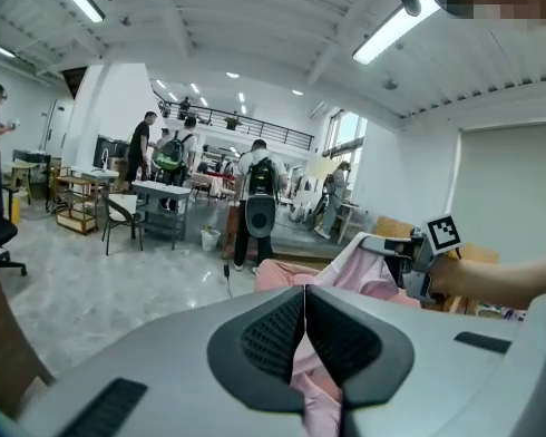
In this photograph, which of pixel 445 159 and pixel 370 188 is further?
pixel 370 188

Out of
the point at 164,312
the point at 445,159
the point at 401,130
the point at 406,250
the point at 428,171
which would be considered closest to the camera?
the point at 406,250

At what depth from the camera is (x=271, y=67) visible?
2043 millimetres

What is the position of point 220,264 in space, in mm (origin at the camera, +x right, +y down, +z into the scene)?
(-729, 631, 2289)

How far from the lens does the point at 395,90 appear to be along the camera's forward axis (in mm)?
1718

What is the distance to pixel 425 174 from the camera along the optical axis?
6.552 ft

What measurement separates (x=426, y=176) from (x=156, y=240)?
439.8cm

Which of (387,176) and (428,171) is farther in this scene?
(387,176)

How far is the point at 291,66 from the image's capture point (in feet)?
6.631

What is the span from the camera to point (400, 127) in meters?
2.443

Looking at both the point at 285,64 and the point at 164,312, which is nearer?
the point at 164,312

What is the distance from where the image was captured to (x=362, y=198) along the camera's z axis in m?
3.651

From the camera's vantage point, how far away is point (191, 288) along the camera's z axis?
1712mm

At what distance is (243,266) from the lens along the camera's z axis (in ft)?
7.760

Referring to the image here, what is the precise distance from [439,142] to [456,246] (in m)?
3.023

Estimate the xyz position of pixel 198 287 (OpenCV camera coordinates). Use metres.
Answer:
(-0.815, 0.742, 1.759)

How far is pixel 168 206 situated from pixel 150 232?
52.0cm

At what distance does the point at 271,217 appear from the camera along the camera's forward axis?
193.6 centimetres

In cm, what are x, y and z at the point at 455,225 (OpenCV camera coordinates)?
(29.8, 1.9, 18.2)

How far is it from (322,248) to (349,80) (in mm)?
2857

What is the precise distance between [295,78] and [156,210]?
9.945 ft

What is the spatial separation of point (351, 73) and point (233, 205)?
2554 millimetres

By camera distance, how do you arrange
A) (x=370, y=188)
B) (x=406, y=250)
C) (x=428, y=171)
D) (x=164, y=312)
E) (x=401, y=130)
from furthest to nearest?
(x=370, y=188)
(x=401, y=130)
(x=428, y=171)
(x=164, y=312)
(x=406, y=250)
